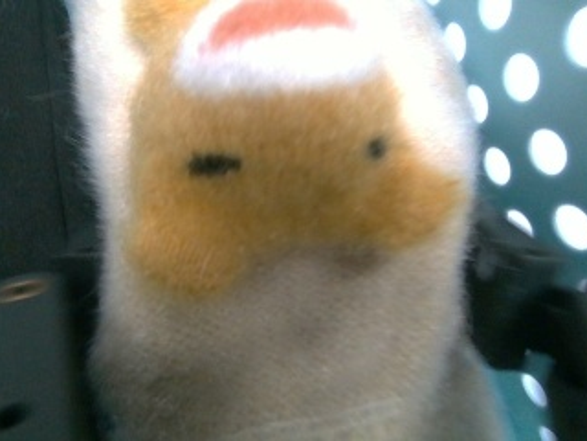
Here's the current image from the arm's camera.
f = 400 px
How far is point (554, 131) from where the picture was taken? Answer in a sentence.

Measured from the camera, point (554, 131) is 74mm away.

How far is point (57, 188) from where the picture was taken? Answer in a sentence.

Measured from the camera, point (57, 188) is 101mm away.

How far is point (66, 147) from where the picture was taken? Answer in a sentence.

Measured from the camera, point (66, 147) is 105mm away.

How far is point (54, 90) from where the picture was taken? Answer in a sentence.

Measured from the camera, point (54, 90) is 105mm away.

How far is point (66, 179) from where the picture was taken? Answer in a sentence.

Measured from the camera, point (66, 179) is 104mm away.

